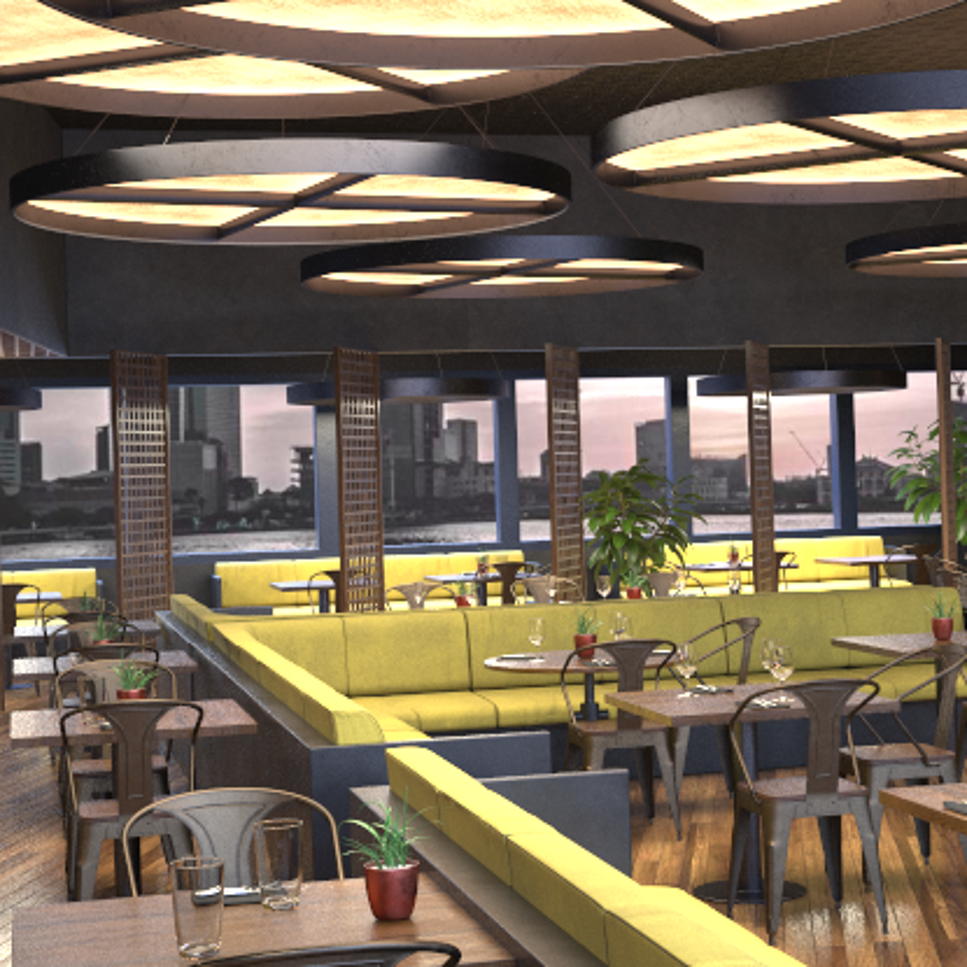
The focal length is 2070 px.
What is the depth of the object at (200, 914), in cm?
391.9
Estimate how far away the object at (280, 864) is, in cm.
433.3
